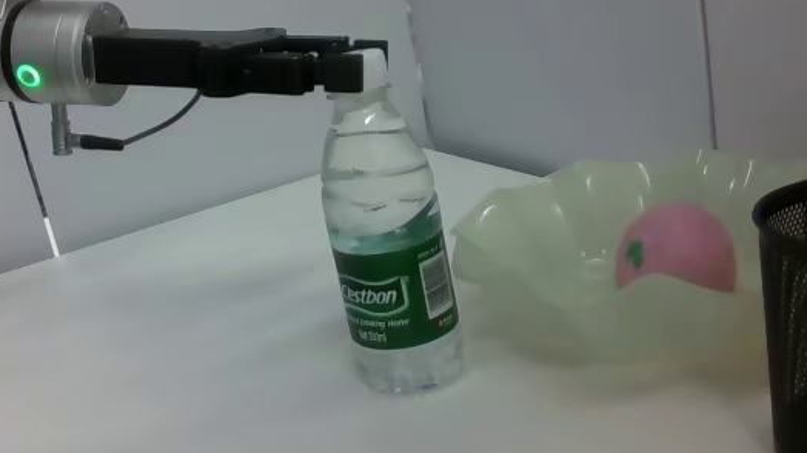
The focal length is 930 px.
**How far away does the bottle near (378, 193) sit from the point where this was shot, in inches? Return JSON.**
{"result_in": 17.9}

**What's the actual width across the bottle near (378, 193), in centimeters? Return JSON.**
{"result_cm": 5.8}

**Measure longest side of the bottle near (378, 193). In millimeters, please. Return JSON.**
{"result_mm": 158}

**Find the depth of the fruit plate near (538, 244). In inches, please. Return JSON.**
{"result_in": 23.1}

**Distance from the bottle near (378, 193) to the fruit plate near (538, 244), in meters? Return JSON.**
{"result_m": 0.173}

